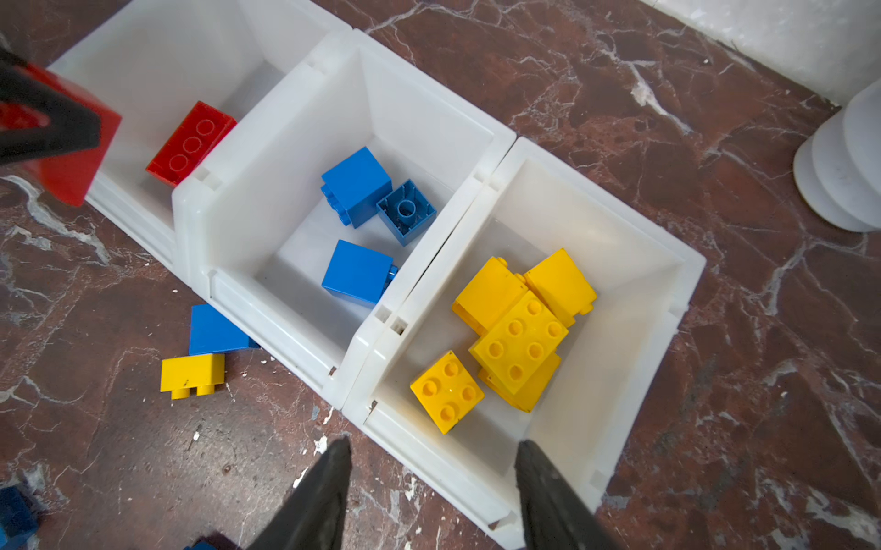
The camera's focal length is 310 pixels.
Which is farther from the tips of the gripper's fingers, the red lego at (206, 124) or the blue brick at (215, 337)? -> red lego
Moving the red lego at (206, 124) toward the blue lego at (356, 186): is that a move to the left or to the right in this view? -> right
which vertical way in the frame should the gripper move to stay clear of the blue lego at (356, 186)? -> down
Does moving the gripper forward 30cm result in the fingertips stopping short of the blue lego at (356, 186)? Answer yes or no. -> No
